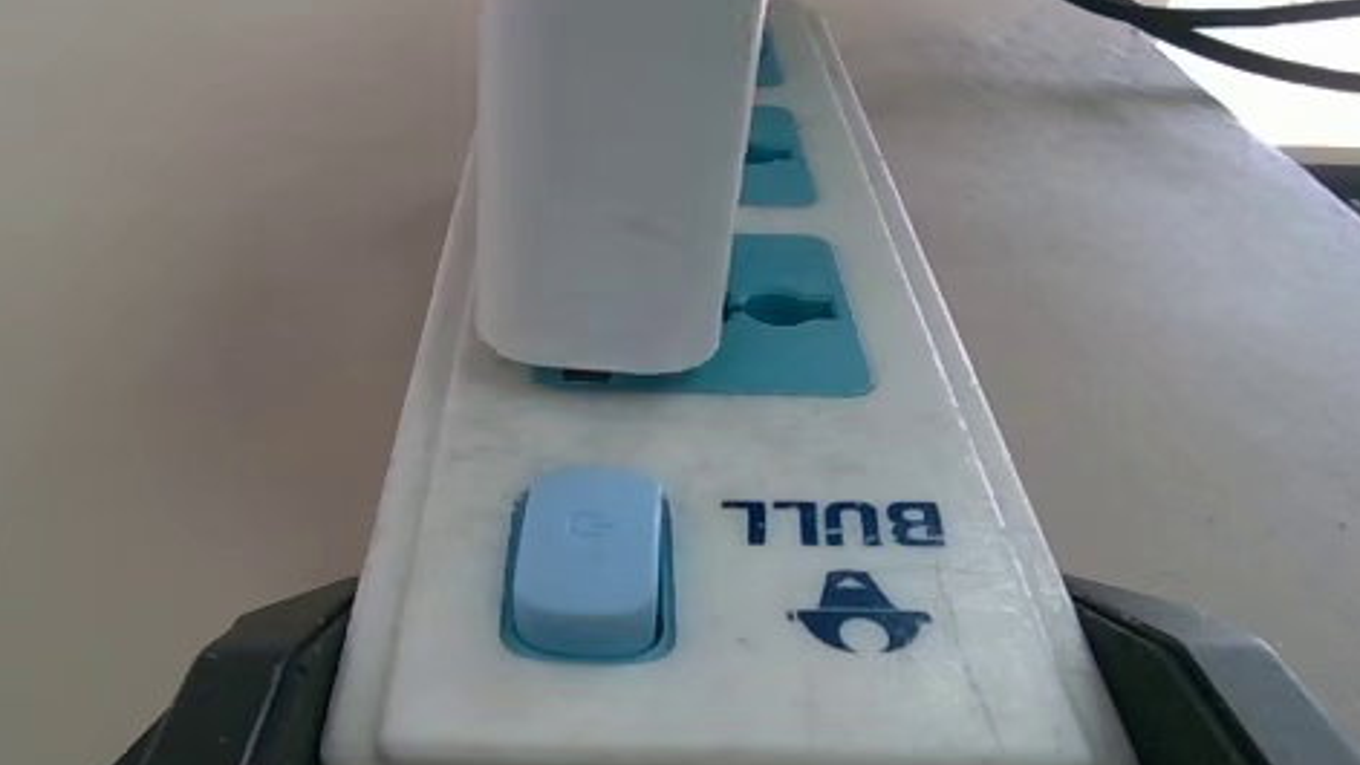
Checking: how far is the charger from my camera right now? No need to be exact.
The distance between the lens and the charger is 89 mm.
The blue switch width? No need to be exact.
The blue switch is roughly 12 mm across.
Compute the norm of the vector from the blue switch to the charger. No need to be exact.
Between the blue switch and the charger, the distance is 37 mm.
